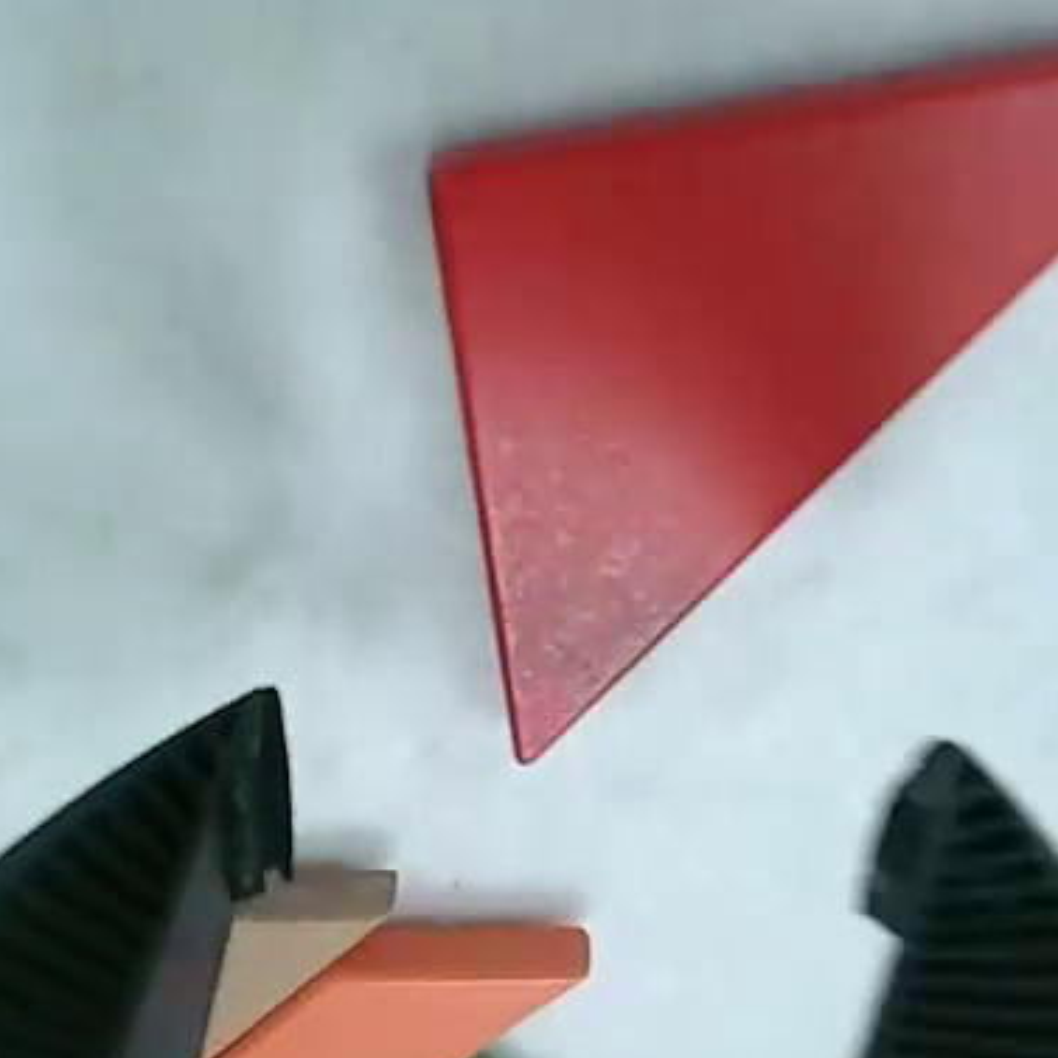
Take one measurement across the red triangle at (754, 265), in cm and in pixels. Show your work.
Real size ≈ 4.0 cm
Endpoints: (618, 124), (895, 411)
Size in pixels = √((895 - 618)² + (411 - 124)²) = 399 px
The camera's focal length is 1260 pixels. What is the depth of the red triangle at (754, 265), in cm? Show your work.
Depth = focal length × real size / size in pixels = 1260 × 4.0 / 399 = 12.6 cm
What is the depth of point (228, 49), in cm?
11.6
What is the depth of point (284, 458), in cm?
13.7
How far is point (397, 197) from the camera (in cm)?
12.1
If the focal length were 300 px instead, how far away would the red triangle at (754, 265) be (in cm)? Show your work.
Depth = focal length × real size / size in pixels = 300 × 4.0 / 399 = 3.0 cm
